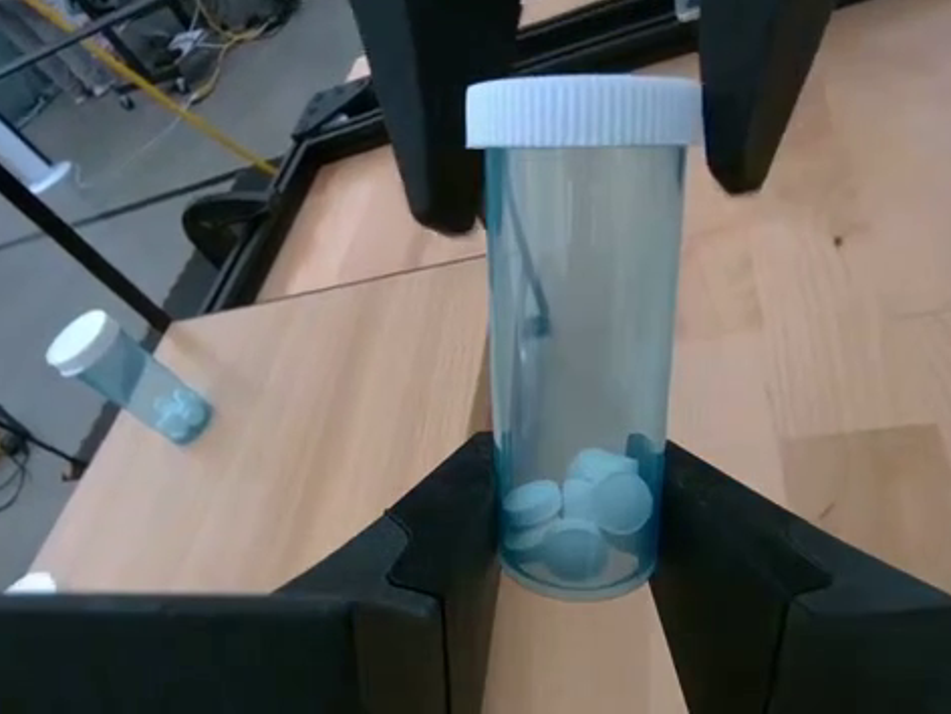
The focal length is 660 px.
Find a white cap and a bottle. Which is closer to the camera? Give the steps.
White cap: at (611, 109), depth ≈ 6.8 cm
Bottle: at (95, 353), depth ≈ 24.2 cm
Depths: 6.8 < 24.2
Closer to the camera: white cap
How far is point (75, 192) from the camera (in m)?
3.408
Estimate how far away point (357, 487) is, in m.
0.226
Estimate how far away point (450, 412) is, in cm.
23.1
